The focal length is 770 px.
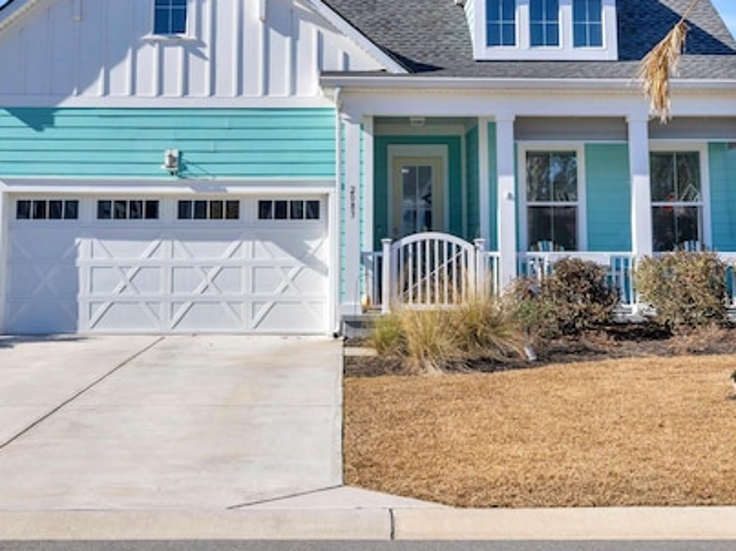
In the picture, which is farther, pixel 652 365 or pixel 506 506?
pixel 652 365

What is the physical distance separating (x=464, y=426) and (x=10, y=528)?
3559mm

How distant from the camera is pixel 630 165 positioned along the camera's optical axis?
1249 centimetres

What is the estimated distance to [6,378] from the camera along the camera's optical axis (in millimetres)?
9150

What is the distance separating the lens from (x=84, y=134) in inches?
500

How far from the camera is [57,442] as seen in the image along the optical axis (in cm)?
642

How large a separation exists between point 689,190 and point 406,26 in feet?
19.4

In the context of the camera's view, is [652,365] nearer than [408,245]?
Yes

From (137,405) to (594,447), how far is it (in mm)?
4424

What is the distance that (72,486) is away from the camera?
17.4 ft

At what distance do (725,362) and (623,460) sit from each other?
468cm

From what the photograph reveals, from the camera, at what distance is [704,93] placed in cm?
1241

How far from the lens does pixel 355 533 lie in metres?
4.57

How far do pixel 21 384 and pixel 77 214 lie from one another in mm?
4602

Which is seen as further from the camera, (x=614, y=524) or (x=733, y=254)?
(x=733, y=254)

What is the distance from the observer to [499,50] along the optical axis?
43.6ft

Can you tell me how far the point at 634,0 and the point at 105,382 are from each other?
12.1 meters

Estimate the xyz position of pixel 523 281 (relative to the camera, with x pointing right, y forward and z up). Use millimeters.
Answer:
(2284, 11295, -92)

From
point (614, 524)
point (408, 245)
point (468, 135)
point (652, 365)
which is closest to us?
point (614, 524)

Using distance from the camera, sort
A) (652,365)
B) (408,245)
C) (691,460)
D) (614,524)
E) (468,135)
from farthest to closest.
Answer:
1. (468,135)
2. (408,245)
3. (652,365)
4. (691,460)
5. (614,524)

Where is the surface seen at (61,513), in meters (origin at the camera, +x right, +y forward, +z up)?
(-1.85, 4.77, -1.44)

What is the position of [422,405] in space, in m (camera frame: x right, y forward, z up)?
(0.53, 7.46, -1.25)

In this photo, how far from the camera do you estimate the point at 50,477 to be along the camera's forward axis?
5.50m
